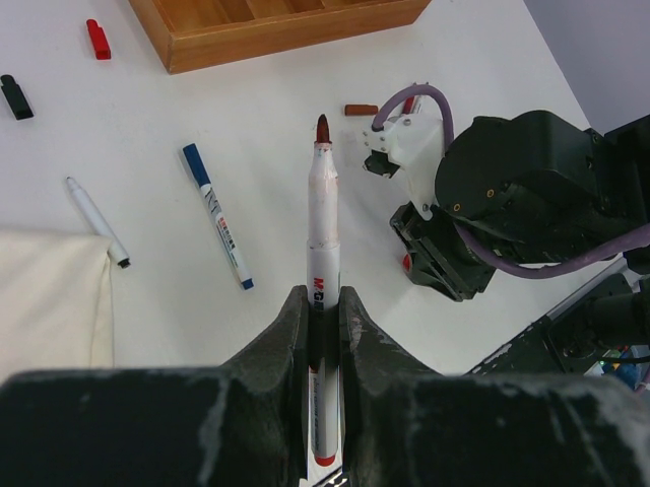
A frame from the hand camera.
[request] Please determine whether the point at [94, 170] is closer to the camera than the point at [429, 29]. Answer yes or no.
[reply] yes
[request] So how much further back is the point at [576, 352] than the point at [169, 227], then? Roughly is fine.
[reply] around 14cm
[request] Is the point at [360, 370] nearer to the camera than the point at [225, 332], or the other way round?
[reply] the point at [360, 370]
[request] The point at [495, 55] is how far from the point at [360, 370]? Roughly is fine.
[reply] around 65cm
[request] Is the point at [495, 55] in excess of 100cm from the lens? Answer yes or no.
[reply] no
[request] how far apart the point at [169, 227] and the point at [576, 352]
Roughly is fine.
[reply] around 48cm
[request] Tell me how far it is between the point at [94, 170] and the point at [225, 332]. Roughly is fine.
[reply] around 17cm
